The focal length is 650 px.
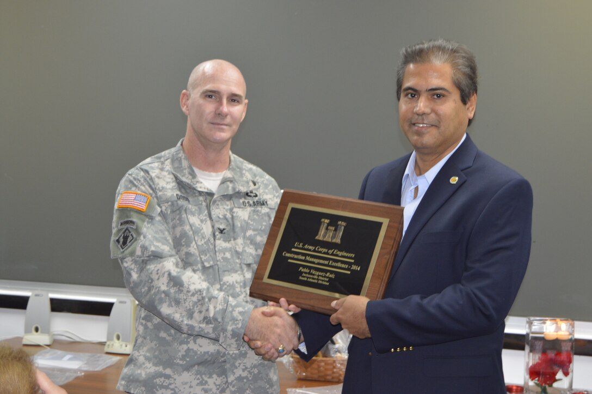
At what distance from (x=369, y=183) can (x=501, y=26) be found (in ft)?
4.97

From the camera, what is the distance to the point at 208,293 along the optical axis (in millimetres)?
2258

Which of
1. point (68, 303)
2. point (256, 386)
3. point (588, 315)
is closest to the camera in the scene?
point (256, 386)

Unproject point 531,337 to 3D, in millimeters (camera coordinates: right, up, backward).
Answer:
(953, -566, -2645)

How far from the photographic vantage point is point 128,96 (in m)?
3.74

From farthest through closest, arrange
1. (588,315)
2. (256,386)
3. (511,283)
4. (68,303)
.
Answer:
(68,303) > (588,315) > (256,386) > (511,283)

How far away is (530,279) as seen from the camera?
3244 millimetres

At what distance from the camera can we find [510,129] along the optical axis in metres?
3.26

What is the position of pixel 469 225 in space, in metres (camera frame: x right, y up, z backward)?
(0.47, -0.08, -1.78)

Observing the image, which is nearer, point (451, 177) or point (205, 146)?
point (451, 177)

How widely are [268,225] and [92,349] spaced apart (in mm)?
1610

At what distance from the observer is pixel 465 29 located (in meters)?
3.29

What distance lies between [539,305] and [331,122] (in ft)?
4.62

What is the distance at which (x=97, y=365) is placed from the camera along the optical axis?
125 inches

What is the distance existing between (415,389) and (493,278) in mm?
376

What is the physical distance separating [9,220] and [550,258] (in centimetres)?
304

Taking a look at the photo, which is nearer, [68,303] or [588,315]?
[588,315]

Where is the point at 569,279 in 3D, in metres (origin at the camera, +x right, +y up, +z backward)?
(1.34, -0.40, -3.19)

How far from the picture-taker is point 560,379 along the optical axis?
269 cm

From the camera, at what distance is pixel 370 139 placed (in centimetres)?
347

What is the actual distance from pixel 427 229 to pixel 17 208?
2.87 metres

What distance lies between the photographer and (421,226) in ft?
6.08

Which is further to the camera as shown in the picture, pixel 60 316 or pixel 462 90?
pixel 60 316
